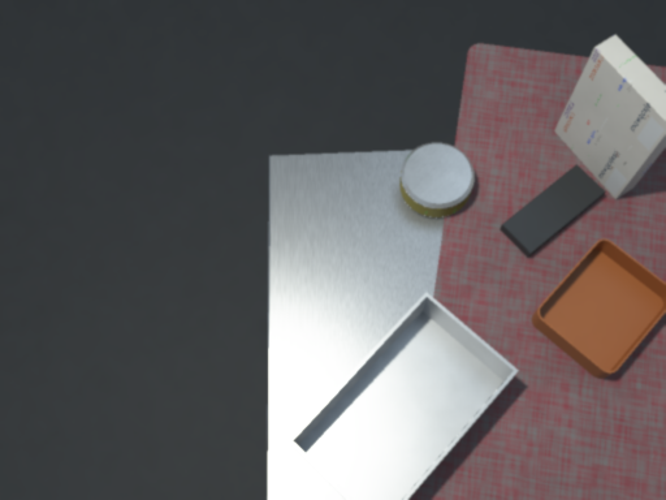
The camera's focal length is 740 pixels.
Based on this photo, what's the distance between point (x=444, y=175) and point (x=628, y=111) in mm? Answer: 206mm
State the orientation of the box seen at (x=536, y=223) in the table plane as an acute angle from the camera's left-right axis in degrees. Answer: 39°
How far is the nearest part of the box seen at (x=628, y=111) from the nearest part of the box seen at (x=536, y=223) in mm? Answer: 11mm
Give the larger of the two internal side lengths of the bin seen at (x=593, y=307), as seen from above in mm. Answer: 120mm
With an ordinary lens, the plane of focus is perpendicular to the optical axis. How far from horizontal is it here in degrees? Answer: 21°
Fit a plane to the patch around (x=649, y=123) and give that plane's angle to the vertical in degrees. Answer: 0°
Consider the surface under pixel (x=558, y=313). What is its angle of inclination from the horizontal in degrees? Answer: 0°
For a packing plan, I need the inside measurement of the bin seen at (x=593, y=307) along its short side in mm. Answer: 97mm
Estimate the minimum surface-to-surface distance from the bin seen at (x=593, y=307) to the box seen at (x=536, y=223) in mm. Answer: 38mm
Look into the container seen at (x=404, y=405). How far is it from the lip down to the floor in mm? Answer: 56mm
